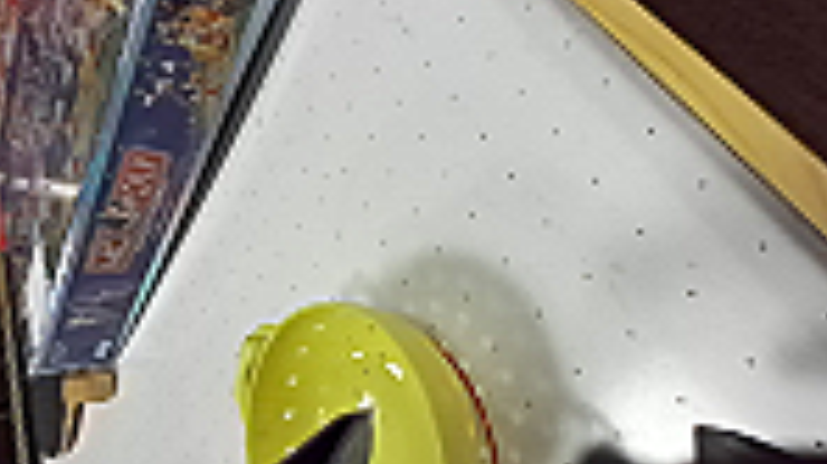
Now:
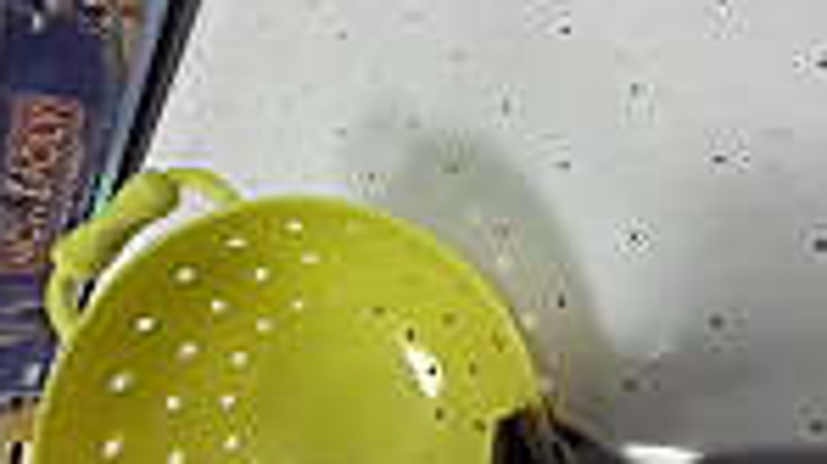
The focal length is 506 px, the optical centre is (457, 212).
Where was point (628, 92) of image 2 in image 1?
[541, 222]
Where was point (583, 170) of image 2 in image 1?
[515, 267]
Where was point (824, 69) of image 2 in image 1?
[641, 236]
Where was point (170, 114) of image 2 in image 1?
[233, 161]
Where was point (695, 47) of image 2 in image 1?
[580, 206]
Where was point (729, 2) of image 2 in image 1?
[599, 187]
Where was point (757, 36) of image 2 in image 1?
[611, 208]
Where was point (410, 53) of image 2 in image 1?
[415, 163]
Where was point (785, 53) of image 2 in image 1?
[624, 221]
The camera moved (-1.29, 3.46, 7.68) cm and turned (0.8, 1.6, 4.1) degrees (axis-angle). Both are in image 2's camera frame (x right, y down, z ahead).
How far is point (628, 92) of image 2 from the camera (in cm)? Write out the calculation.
Match in image 1: (541, 222)
Lens distortion: small
Without the rotation = (541, 222) rotated by (-0.8, -1.6, -4.1) degrees = (527, 224)
Parallax in y = 224 - 92 = 132 px
Pixels from centre = 224 - 212 = 12 px
Depth = (focal length · move down - pixels from centre · move ahead) / parallax = (506 · 3.46 - 12 · 7.68) / 132 = (1750.76 - 92.16) / 132 = 1658.6 / 132 = 12.6 cm
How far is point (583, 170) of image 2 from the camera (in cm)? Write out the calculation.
Match in image 1: (515, 267)
Lens distortion: small
Without the rotation = (515, 267) rotated by (-0.8, -1.6, -4.1) degrees = (505, 270)
Parallax in y = 270 - 170 = 100 px
Pixels from centre = 270 - 212 = 58 px
Depth = (focal length · move down - pixels from centre · move ahead) / parallax = (506 · 3.46 - 58 · 7.68) / 100 = (1750.76 - 445.44) / 100 = 1305.32 / 100 = 13.1 cm
